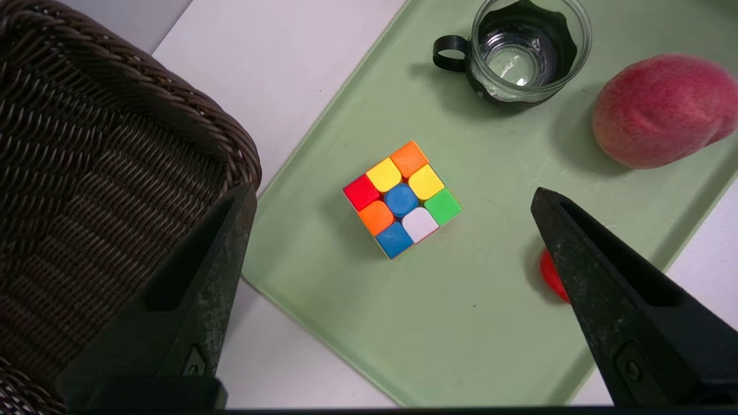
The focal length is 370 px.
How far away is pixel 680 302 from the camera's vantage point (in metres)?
0.08

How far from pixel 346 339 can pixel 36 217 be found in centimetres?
26.5

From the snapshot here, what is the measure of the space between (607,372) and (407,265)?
0.20 m

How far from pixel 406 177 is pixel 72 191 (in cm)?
27.8

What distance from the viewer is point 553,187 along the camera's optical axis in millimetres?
276

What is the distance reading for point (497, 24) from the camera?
0.876 ft

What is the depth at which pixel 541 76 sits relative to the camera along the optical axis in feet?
0.91

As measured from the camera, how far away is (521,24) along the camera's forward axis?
27.0 cm

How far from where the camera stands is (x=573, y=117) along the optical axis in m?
0.28

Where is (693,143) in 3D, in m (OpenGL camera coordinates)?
(0.188, 0.038, -0.213)

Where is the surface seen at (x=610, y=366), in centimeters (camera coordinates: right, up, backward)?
(5.6, -3.6, -8.6)

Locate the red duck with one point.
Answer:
(550, 277)

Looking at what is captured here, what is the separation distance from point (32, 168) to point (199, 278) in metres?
0.29

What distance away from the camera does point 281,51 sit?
0.32 metres

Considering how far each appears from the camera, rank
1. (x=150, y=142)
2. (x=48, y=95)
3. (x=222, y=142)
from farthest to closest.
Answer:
(x=150, y=142), (x=48, y=95), (x=222, y=142)

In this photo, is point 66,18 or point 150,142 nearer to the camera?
point 66,18

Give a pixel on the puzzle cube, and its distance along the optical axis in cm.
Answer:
[402,198], 23.3 cm

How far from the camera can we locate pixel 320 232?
0.966 feet

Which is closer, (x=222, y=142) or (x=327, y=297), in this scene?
(x=222, y=142)
